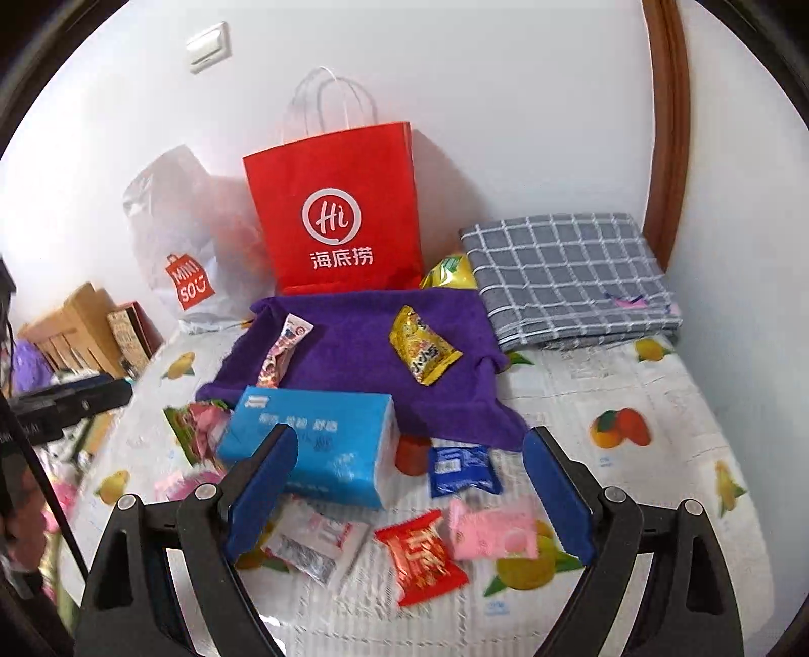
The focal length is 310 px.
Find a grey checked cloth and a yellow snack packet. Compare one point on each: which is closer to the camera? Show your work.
Grey checked cloth: pixel (560, 281), depth ≈ 41.8 cm
Yellow snack packet: pixel (425, 352), depth ≈ 35.1 cm
Comparison: 35.1 < 41.8
Closer: yellow snack packet
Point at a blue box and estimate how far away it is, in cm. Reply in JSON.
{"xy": [347, 432], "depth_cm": 24.2}
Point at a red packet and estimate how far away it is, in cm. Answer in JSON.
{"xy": [428, 573], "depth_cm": 18.3}
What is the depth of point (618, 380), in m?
0.323
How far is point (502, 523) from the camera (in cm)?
20.5
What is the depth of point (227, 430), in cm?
25.1
